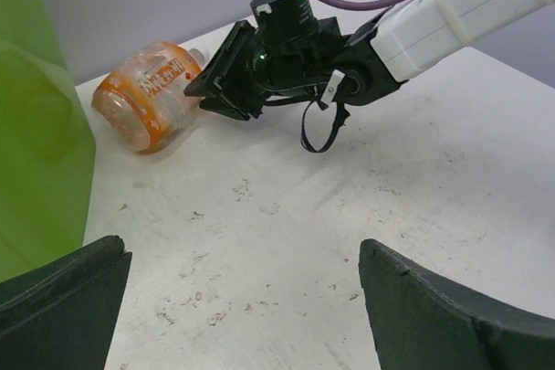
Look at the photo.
From the wrist camera view, is the bottle at (141, 103) on the gripper's left side?
Answer: yes
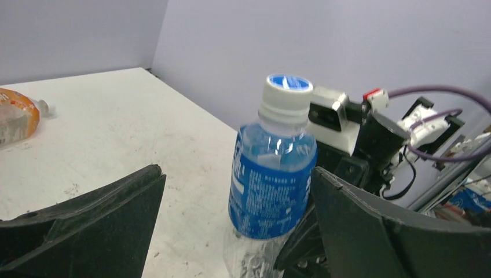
From the wrist camera view, is the bottle at (275, 154) on the gripper's left side?
Answer: no
